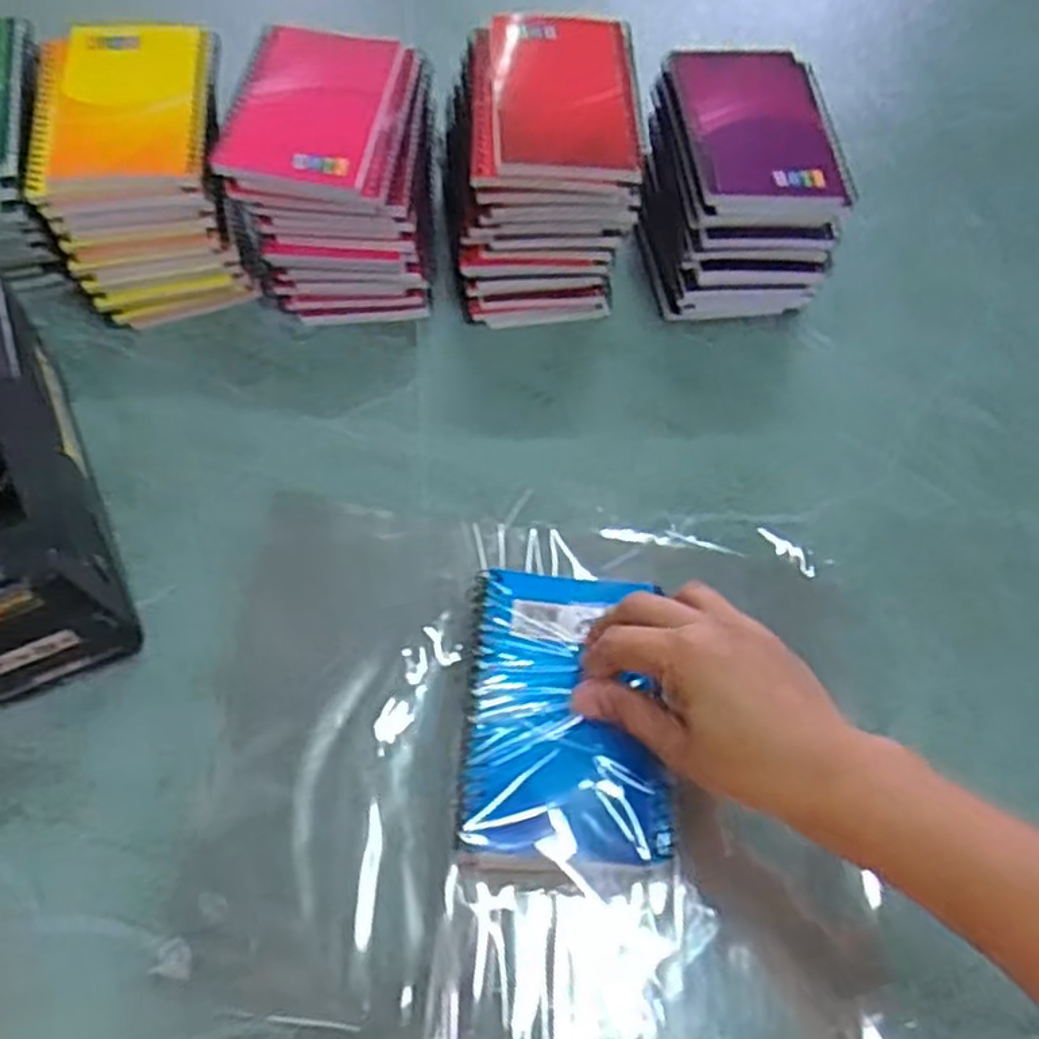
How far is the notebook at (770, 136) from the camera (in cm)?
54.0
